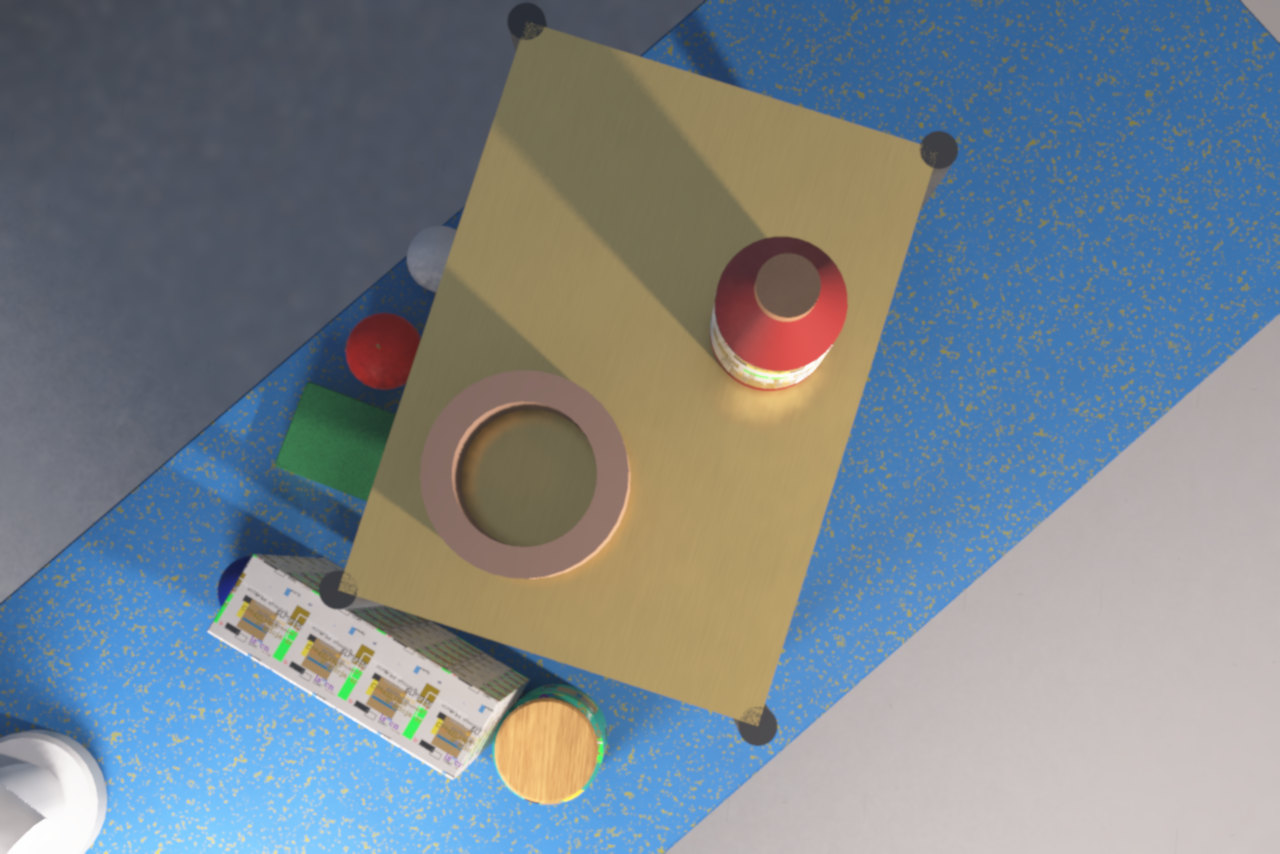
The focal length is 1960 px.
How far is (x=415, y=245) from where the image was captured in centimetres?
157.2

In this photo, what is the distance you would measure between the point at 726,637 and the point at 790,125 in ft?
0.931

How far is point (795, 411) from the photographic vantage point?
1.073 meters

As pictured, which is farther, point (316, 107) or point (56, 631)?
point (316, 107)

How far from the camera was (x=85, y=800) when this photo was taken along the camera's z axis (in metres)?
1.552

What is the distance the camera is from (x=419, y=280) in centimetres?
157.8

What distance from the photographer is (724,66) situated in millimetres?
1626

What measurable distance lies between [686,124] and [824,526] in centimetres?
58.0

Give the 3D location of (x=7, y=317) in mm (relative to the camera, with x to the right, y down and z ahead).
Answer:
(-777, -135, 2413)

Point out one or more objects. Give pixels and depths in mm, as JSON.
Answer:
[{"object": "box", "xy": [370, 661], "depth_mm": 1308}]

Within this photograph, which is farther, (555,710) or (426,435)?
(555,710)

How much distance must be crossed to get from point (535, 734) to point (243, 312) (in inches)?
43.82

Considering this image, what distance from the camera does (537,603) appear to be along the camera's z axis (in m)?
1.067

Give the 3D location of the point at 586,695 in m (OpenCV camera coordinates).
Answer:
(-0.043, 0.214, 1.567)

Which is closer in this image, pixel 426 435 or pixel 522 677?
pixel 426 435

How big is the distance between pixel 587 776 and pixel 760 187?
537 mm

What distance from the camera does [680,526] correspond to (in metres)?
1.069

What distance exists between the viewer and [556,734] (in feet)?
4.730
